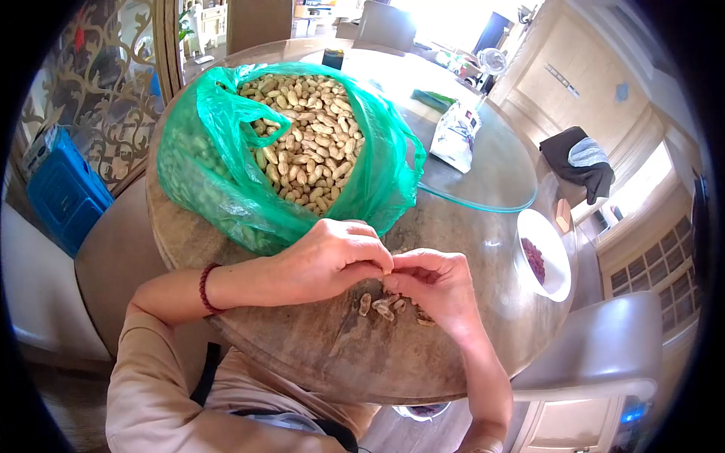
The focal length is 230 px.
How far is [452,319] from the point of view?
20.3 centimetres

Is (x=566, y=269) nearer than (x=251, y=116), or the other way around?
(x=251, y=116)

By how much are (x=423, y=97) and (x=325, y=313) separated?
2.112ft

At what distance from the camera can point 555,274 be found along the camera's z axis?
0.36 meters

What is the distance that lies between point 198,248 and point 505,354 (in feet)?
1.66

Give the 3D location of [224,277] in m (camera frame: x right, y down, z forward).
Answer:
(-0.126, 0.044, 0.196)

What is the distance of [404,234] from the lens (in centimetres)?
35.8

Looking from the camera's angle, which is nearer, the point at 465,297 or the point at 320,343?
the point at 465,297

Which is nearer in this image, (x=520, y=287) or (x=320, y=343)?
(x=320, y=343)

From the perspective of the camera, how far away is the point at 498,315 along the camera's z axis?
32.7 centimetres

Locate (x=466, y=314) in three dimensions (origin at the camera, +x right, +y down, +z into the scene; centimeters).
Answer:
(10.9, 8.1, 20.1)

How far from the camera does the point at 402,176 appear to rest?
1.009ft

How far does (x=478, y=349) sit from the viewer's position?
204 millimetres

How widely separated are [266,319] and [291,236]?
0.11m

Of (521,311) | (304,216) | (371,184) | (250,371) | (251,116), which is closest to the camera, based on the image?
(251,116)

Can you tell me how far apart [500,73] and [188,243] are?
2530mm

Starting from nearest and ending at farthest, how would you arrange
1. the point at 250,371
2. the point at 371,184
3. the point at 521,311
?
the point at 371,184 < the point at 521,311 < the point at 250,371

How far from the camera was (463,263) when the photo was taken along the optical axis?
209 millimetres

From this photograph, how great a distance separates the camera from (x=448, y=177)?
442 mm

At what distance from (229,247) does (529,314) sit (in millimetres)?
536

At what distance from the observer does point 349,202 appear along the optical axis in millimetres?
272

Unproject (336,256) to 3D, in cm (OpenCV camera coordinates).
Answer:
(-1.5, 1.9, 18.0)

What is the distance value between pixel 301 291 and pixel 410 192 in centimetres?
20.2
